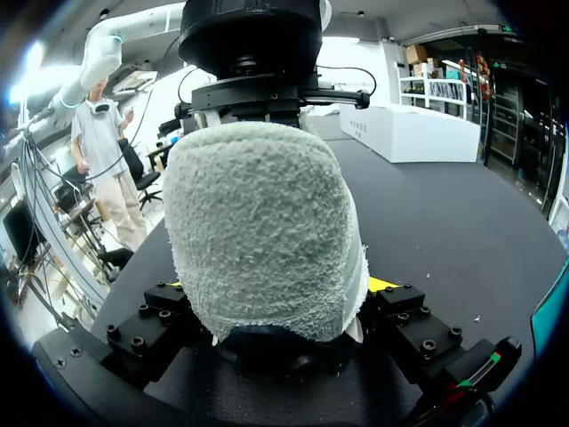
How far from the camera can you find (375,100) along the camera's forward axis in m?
3.39

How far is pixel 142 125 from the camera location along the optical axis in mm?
3383

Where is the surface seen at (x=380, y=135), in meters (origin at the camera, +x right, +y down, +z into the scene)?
(0.191, -0.151, 0.328)

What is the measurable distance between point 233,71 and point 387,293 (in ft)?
0.49

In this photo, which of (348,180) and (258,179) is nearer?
(258,179)

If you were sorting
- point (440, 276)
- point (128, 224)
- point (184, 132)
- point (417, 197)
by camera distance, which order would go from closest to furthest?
point (440, 276)
point (417, 197)
point (128, 224)
point (184, 132)

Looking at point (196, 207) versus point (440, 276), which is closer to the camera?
point (196, 207)

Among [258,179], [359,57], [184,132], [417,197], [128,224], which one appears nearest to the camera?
[258,179]

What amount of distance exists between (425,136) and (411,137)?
3.7 centimetres

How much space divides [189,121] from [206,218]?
7.749 feet

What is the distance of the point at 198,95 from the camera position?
10.7 centimetres

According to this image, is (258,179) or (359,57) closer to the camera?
(258,179)

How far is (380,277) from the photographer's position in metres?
0.12

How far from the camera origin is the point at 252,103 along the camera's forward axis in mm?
114

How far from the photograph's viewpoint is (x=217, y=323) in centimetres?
5.4

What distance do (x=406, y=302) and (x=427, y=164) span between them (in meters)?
0.35

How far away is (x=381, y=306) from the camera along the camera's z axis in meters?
0.07

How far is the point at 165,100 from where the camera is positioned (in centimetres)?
333.4

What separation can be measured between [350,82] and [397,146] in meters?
3.99

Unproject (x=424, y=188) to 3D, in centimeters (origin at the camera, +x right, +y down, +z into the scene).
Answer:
(20.0, -3.1, 21.7)

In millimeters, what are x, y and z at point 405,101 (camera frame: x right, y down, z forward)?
(2963, -2671, 3390)

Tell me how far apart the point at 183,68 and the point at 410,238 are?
17.094 ft

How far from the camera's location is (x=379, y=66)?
300.5 centimetres
